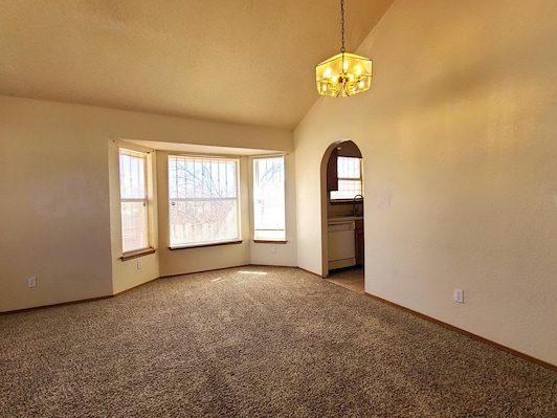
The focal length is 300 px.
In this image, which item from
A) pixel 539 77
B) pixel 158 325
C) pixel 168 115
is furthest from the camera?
pixel 168 115

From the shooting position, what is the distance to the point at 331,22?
333cm

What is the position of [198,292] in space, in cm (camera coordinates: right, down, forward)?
(-107, 112, 407)

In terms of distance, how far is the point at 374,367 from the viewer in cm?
219

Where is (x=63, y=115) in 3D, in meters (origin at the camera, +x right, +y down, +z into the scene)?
(-2.60, -1.13, 3.68)

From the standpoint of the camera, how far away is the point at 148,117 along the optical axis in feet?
13.7

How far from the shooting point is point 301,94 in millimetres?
4365

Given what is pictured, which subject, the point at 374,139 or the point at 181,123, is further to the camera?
the point at 181,123

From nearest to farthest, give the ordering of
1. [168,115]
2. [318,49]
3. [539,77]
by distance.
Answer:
[539,77] → [318,49] → [168,115]

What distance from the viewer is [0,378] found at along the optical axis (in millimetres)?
2200

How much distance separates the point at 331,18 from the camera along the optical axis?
329cm

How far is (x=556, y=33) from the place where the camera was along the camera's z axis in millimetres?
1976

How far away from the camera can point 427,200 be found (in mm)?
2933

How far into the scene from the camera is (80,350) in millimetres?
2592

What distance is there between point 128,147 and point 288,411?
389cm

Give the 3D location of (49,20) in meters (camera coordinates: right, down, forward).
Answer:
(-2.06, -1.70, 2.74)

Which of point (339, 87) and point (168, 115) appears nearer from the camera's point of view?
point (339, 87)

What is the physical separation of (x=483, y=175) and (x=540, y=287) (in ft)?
3.03

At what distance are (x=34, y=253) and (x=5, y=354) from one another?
1385 mm

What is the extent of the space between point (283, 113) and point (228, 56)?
1415 mm

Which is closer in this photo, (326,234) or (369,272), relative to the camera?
(369,272)

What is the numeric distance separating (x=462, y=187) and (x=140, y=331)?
327 centimetres

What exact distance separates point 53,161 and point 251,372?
338 centimetres
